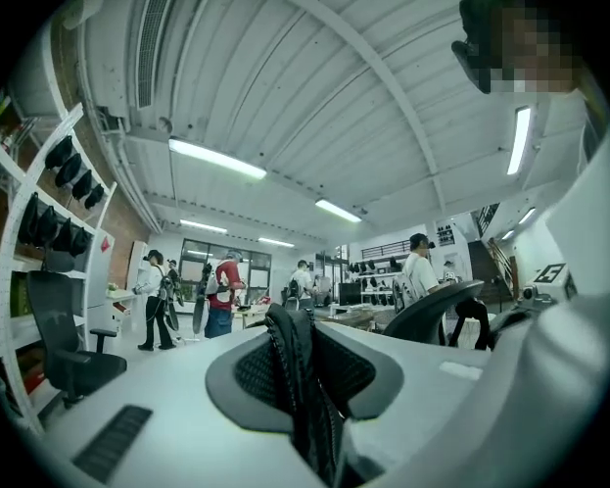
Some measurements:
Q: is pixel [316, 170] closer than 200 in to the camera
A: Yes
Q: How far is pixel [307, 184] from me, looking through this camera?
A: Around 261 cm
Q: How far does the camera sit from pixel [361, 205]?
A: Around 314 cm
